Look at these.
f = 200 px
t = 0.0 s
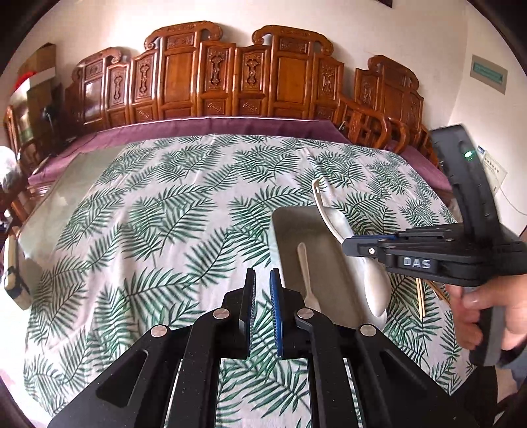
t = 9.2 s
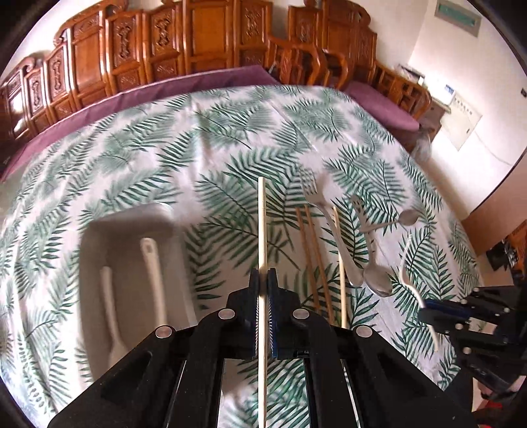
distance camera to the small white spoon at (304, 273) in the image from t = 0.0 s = 28.4 cm
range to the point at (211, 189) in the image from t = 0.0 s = 40.6 cm
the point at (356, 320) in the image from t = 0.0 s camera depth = 24.1 cm
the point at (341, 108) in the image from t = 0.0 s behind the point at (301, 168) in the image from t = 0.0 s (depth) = 57.2 cm
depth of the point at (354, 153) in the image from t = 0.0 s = 62.4 cm
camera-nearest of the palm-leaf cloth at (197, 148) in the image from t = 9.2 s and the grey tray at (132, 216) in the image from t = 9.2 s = The grey tray
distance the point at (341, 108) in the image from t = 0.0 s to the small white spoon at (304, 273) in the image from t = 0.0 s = 120.8 cm
